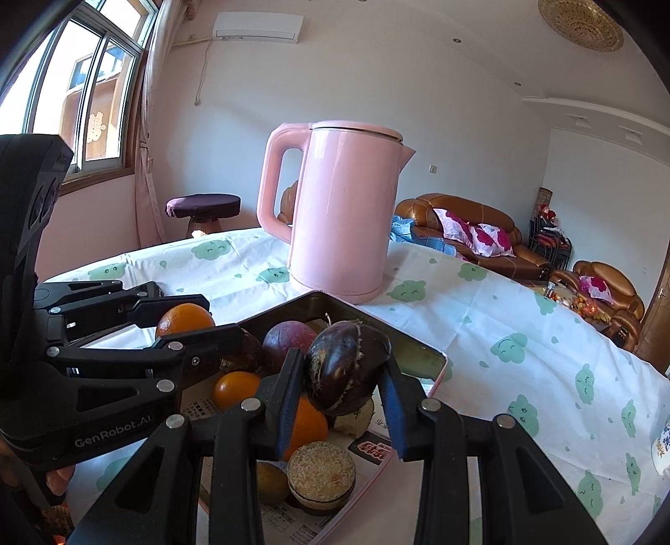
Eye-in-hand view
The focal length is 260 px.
farther from camera: the dark purple-brown fruit located at (343,371) than the spot at pixel (467,164)?
No.

Is the spot at pixel (506,120) or is the round grainy cake located at (320,467) the farther one from the camera?
The spot at pixel (506,120).

closer one? the spot at pixel (344,310) / the spot at pixel (157,306)
The spot at pixel (157,306).

Please report the distance between the lens and the spot at pixel (490,185). Measure in m.
2.9 meters.

From this vantage point, how far off is the spot at pixel (292,158)? Measure in m.
2.1 meters.

Distance of the spot at pixel (237,160) from the lens? Measure in m.
2.0 meters.

